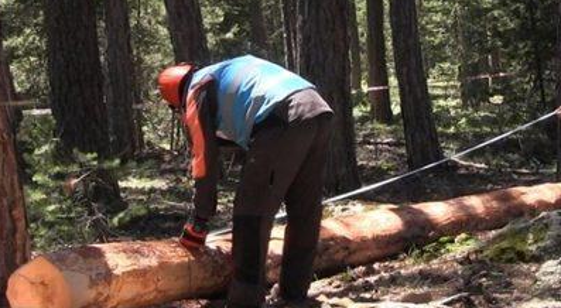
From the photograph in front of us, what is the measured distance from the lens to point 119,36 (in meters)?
17.4

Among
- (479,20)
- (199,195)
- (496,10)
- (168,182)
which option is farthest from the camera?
(479,20)

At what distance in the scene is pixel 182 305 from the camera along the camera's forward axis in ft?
19.9

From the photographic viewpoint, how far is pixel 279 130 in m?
5.63

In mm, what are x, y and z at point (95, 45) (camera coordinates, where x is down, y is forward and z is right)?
(-1193, 10668, -2041)

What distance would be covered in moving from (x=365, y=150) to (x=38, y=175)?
10.7 metres

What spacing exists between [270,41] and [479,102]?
13.2 m

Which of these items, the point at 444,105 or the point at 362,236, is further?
the point at 444,105

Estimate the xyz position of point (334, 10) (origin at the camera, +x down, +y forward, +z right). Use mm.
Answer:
(-1616, 10728, 606)

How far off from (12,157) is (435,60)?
106ft

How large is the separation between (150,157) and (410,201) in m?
7.23

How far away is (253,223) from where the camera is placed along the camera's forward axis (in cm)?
567

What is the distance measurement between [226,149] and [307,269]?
93 cm

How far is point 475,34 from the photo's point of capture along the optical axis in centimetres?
2218

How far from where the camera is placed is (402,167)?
15.3 metres

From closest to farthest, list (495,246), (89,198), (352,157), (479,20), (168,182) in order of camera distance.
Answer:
(495,246) < (89,198) < (352,157) < (168,182) < (479,20)

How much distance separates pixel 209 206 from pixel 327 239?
156 cm

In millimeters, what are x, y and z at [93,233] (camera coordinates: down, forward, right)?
(661, 7941, -1538)

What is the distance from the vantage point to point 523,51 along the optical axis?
52.8 feet

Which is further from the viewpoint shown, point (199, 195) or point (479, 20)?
point (479, 20)

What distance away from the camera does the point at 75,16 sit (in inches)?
416

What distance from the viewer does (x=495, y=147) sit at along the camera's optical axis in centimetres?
1584

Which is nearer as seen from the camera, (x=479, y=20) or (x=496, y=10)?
(x=496, y=10)
